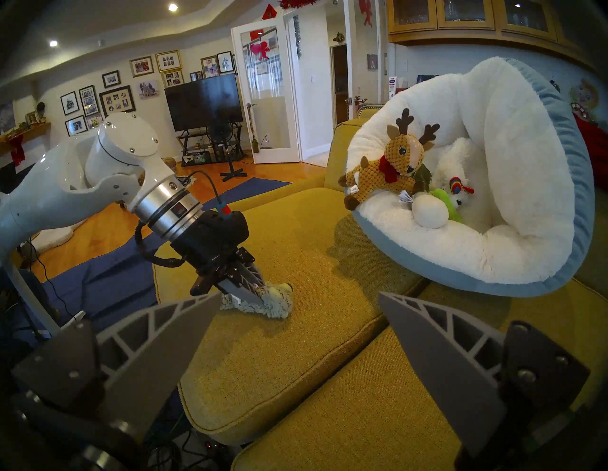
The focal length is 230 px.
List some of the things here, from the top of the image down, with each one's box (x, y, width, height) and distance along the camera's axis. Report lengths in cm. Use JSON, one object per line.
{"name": "framed picture", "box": [260, 28, 19, 31], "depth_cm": 282.6}
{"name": "framed picture", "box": [155, 50, 27, 22], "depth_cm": 382.0}
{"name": "framed picture", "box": [217, 51, 17, 23], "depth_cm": 386.0}
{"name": "framed picture", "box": [129, 56, 25, 22], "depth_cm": 355.0}
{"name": "framed picture", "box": [200, 56, 19, 23], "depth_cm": 396.1}
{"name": "framed picture", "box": [161, 69, 23, 19], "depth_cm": 400.4}
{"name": "framed picture", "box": [102, 70, 19, 18], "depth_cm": 333.6}
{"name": "black flat-screen television", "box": [165, 74, 78, 57], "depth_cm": 389.2}
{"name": "framed picture", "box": [136, 80, 23, 19], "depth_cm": 379.2}
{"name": "framed picture", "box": [99, 85, 37, 33], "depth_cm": 358.3}
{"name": "framed picture", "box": [79, 85, 21, 32], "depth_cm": 317.2}
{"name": "reindeer plush toy", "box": [338, 108, 102, 103], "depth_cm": 41.2}
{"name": "yellow couch", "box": [179, 110, 429, 361], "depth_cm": 31.0}
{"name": "framed picture", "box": [86, 113, 18, 16], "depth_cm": 341.7}
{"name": "black pedestal fan", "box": [207, 119, 40, 63], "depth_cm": 370.9}

